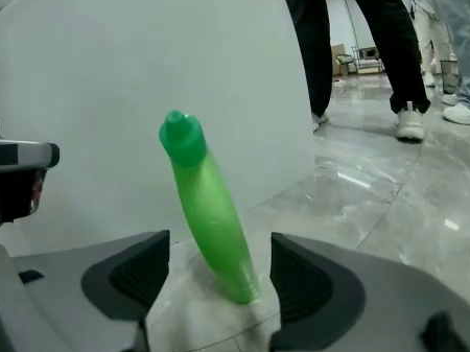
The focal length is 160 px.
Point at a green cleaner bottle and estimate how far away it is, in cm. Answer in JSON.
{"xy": [208, 202], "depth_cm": 11.4}
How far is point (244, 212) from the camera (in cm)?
32.4
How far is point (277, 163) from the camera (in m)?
0.320
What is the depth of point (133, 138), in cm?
21.6
